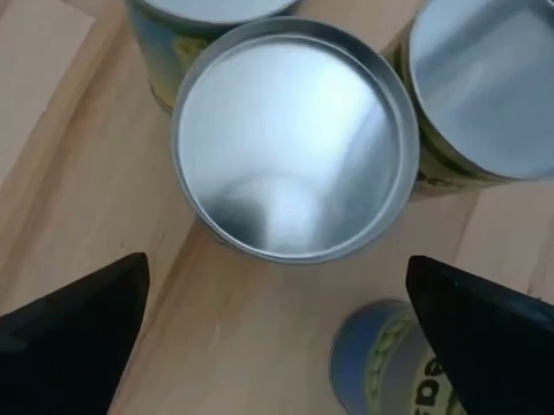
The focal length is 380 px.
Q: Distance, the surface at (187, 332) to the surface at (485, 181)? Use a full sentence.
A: A string stretched from the surface at (187, 332) to the surface at (485, 181) would measure 146 mm.
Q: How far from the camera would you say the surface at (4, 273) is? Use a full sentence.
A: From the lens, the surface at (4, 273) is about 171 mm away.
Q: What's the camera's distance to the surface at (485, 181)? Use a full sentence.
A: From the lens, the surface at (485, 181) is about 123 mm away.
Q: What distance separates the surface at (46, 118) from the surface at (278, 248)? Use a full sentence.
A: A string stretched from the surface at (46, 118) to the surface at (278, 248) would measure 155 mm.
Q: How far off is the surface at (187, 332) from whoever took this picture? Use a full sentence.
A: The surface at (187, 332) lies at roughly 185 mm from the camera.
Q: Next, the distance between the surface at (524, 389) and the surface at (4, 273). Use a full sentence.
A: The estimated distance from the surface at (4, 273) to the surface at (524, 389) is 205 mm.
